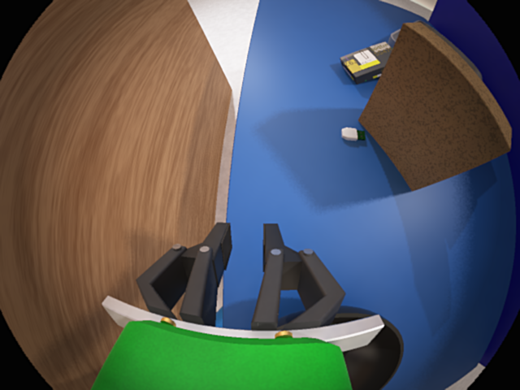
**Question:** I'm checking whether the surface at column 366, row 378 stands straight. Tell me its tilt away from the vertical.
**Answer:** approx. 26 degrees

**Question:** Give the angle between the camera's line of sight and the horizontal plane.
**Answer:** approx. 76 degrees

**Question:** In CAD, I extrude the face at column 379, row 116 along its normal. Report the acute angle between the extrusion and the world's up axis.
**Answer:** approx. 90 degrees

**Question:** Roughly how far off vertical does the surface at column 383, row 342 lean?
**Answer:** approx. 29 degrees

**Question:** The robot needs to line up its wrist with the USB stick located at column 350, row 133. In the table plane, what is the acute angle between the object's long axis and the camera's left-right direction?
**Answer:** approx. 5 degrees

